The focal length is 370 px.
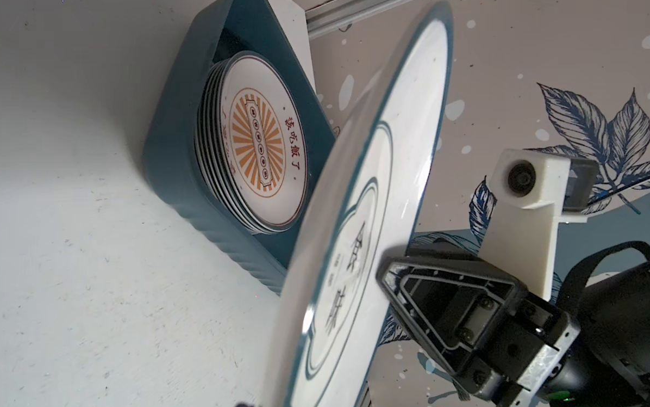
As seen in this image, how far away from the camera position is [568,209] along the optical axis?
0.816ft

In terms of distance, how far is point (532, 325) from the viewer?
236 mm

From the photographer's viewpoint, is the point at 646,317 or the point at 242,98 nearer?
the point at 646,317

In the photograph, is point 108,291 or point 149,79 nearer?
point 108,291

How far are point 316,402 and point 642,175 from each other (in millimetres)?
668

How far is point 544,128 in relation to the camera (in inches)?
26.10

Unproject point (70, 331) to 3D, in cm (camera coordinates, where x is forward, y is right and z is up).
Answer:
(22.2, -17.4, -8.2)

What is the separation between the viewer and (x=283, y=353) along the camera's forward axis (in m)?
0.074

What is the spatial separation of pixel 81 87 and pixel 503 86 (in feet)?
2.110

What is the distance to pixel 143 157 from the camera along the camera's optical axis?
0.290 m

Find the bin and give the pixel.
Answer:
(178, 129)

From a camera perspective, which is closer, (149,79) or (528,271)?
(528,271)

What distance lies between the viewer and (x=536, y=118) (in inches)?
26.19

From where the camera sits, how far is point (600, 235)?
2.142ft

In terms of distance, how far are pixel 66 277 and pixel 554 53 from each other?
72.8 cm

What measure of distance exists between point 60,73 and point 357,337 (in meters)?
0.258

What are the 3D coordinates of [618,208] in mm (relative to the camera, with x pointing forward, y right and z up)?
(642, 430, -8)

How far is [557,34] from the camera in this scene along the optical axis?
649 millimetres
